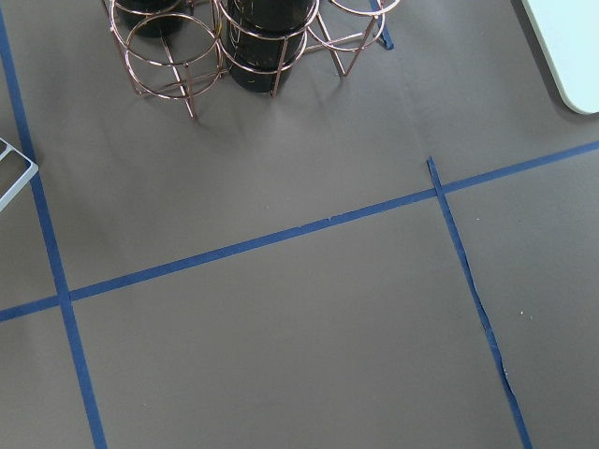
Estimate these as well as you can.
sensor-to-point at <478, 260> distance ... 491 millimeters
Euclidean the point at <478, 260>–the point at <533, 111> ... 204 millimeters
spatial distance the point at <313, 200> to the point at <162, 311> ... 190 millimeters
